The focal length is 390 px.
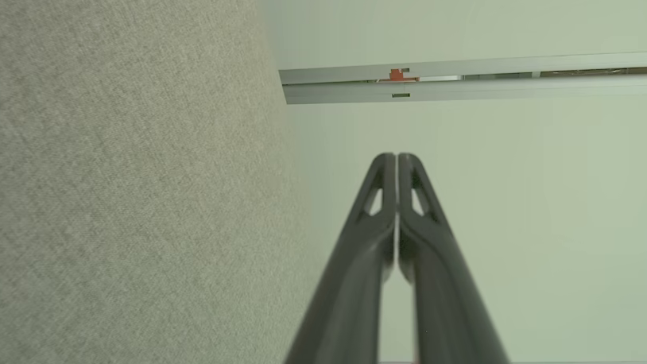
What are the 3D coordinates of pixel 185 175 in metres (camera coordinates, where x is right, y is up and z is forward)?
(-0.083, 0.005, 0.254)

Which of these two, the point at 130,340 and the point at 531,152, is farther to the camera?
the point at 531,152

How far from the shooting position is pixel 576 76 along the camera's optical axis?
2.082 ft

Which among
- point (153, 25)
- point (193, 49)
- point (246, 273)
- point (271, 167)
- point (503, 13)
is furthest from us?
point (503, 13)

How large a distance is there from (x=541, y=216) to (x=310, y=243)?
605 millimetres

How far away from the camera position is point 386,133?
0.793 meters

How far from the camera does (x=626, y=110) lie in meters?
0.645

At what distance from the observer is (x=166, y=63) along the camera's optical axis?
0.234 meters

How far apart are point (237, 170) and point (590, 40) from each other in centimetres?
63.4

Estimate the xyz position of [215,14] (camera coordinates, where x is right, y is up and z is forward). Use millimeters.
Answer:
(-78, 122, 285)

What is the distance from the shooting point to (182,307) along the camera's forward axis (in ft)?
0.835

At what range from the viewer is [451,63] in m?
0.671

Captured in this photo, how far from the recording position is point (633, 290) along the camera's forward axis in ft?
2.981

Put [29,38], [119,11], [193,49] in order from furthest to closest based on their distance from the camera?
[193,49] > [119,11] > [29,38]

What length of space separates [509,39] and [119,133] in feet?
2.094

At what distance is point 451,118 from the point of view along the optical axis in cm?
74.0

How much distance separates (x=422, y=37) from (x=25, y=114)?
619 millimetres

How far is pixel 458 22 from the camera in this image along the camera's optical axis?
2.057ft

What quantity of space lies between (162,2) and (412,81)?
0.557m

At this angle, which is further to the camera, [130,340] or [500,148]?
[500,148]

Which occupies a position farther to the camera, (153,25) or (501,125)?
(501,125)

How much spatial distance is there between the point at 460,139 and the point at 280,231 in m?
0.501

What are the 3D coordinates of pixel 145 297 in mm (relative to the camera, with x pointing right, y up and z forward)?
(-92, -60, 225)
